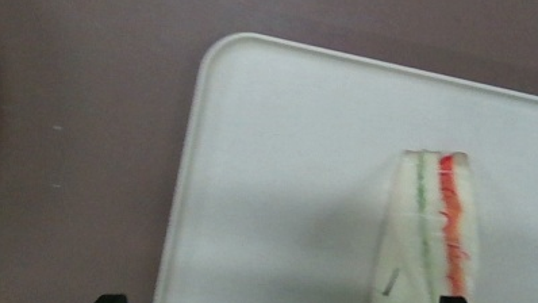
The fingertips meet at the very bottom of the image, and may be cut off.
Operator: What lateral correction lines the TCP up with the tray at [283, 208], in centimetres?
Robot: Left 1.9 cm
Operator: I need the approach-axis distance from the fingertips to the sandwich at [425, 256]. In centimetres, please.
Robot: 18.8 cm
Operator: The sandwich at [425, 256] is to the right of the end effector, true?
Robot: Yep
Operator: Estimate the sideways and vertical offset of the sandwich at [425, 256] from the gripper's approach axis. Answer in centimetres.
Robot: Right 8.1 cm, down 6.3 cm
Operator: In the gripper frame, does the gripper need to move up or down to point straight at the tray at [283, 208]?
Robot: Down
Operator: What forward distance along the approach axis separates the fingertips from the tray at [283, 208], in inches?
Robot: 8.7 in
